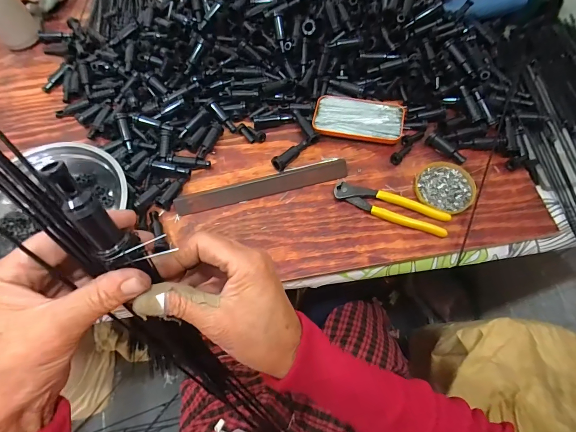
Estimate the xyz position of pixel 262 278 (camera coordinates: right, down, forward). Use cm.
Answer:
(-1.9, 4.6, 24.1)

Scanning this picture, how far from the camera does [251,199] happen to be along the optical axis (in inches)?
20.29

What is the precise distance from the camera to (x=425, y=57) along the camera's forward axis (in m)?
0.570

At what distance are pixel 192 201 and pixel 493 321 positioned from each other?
57.3 centimetres

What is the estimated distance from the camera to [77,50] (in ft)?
2.200

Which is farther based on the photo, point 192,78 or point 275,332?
point 192,78

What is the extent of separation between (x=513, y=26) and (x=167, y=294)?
0.809 metres

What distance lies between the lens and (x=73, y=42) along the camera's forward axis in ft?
2.258

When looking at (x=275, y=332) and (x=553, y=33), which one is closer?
(x=275, y=332)

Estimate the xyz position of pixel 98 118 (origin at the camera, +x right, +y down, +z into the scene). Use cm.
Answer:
(-33.2, -17.0, 58.1)

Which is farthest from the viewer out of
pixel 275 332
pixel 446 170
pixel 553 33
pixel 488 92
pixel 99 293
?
pixel 553 33

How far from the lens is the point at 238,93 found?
576 mm

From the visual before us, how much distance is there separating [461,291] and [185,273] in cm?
104.7

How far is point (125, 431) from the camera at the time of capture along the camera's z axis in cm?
103.4

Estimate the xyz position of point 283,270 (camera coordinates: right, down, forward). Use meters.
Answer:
(-0.006, 0.076, 0.461)

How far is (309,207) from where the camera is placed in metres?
0.505

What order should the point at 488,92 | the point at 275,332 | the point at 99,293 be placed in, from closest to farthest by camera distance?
the point at 99,293 < the point at 275,332 < the point at 488,92

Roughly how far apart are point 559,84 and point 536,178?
21.0cm

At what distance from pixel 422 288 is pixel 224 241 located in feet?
3.406

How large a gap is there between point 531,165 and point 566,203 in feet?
0.239

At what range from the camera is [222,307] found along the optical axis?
0.775 ft

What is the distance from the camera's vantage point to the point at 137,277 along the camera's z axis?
21.5 centimetres

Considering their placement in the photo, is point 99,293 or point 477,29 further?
point 477,29
